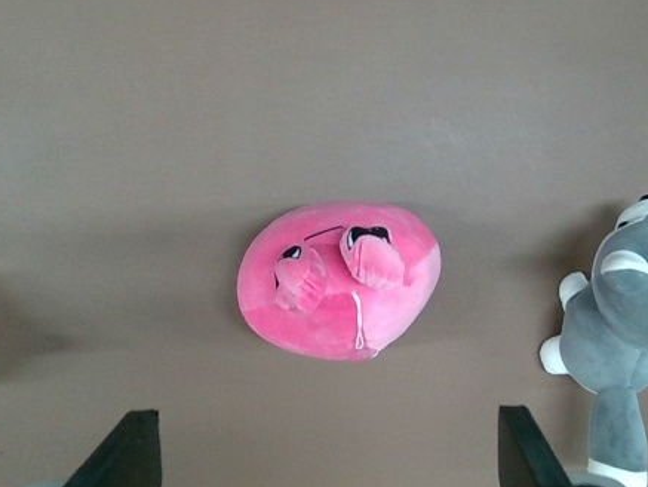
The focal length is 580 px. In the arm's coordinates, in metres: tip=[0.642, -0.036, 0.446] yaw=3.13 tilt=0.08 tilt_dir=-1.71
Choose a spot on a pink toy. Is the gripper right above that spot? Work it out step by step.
Pink toy: at (338, 276)
Going straight down, the gripper lands at: (346, 272)
Offset right in the image ≈ -0.006 m
Offset up in the image ≈ -0.003 m
Image right, in the arm's axes = (cos(yaw), sin(yaw)) = (cos(3.13), sin(3.13)) = (-1.000, 0.012)
Image up, in the arm's axes = (-sin(yaw), cos(yaw)) = (-0.012, -1.000)
Move = offset right × image right + offset up × image up = -0.006 × (-1.000, 0.012) + (-0.003) × (-0.012, -1.000) = (0.006, 0.003) m
New position = tip + move = (0.642, -0.036) + (0.006, 0.003) = (0.648, -0.033) m
Length of the move = √(0.006² + 0.003²) = 0.007 m
Lined up (within 0.02 m)? 0.007 < 0.02, so yes
